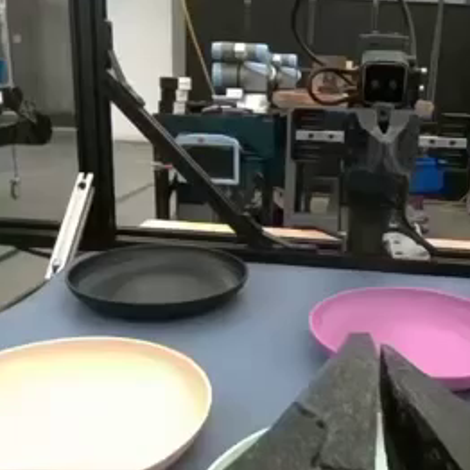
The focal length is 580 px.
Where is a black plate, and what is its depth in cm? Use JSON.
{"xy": [147, 280], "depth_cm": 66.9}
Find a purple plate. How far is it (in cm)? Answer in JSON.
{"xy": [458, 339], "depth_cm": 54.8}
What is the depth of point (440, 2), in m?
4.526
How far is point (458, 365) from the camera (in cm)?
50.1
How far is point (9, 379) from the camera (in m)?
0.430
